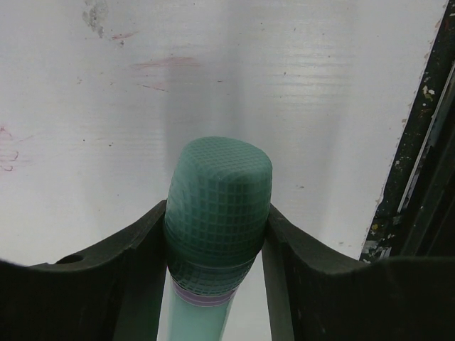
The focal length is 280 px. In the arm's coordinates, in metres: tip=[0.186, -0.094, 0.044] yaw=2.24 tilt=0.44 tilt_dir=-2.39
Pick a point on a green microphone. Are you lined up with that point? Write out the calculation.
Green microphone: pixel (220, 191)
Where the gripper would land: (217, 208)
Error right in the image ≈ 0.005 m
Error up in the image ≈ 0.032 m
Image right, in the arm's axes = (cos(yaw), sin(yaw)) = (cos(2.24), sin(2.24)) = (-0.620, 0.784)
Image up, in the arm's axes = (-sin(yaw), cos(yaw)) = (-0.784, -0.620)
Move = error right · image right + error up · image up = 0.005 · (-0.620, 0.784) + 0.032 · (-0.784, -0.620) = (-0.028, -0.016) m
Target = tip + move = (0.186, -0.094) + (-0.028, -0.016) = (0.158, -0.110) m
Length of the move = √((-0.028)² + (-0.016)²) = 0.032 m
Lined up (within 0.02 m)? 0.032 ≥ 0.02, so no
